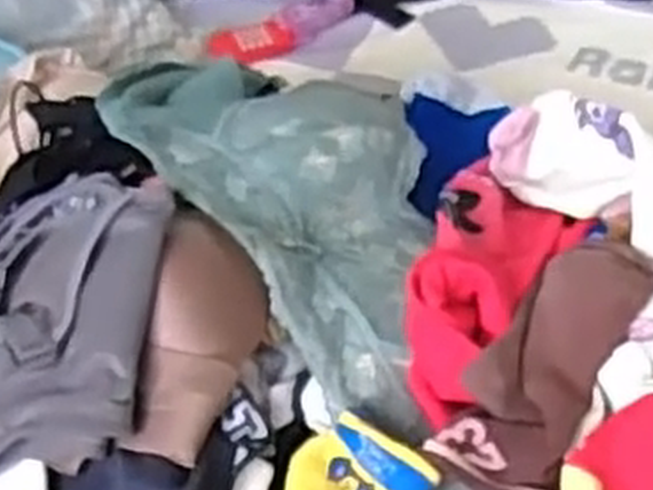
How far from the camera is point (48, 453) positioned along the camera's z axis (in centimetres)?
61.3

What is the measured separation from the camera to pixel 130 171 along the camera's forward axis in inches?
28.21

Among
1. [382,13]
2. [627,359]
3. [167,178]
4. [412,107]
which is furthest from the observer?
[382,13]

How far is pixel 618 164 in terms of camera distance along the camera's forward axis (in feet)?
2.171

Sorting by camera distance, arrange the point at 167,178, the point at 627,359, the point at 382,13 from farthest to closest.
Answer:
the point at 382,13, the point at 167,178, the point at 627,359

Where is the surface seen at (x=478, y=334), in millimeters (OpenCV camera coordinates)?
(77, 45, 610)

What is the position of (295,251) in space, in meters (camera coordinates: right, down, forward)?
(-0.016, 0.003, 0.631)

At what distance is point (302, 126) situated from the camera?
65.7 centimetres

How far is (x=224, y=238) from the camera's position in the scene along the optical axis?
24.51 inches

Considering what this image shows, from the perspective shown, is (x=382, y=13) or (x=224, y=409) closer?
(x=224, y=409)

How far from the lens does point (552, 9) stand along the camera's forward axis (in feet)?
3.667

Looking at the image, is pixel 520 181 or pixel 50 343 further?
pixel 520 181

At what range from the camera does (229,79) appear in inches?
30.19

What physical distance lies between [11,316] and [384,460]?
21.5 centimetres

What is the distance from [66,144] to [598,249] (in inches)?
12.85

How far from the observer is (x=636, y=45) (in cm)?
108.1

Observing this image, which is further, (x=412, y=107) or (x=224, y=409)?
(x=412, y=107)

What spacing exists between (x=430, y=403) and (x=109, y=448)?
15.7 cm

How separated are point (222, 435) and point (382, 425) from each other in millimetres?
79

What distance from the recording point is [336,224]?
656mm

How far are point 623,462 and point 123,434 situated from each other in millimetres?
238

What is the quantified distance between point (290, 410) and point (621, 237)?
0.198 m

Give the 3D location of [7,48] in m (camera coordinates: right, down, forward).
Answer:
(-0.258, -0.160, 1.000)
